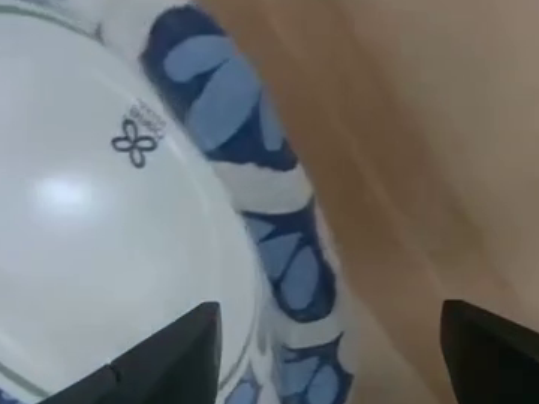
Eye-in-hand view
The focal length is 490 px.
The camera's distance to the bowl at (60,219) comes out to 143 mm.
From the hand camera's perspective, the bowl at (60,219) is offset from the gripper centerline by 10 mm up.
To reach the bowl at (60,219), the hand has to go left.
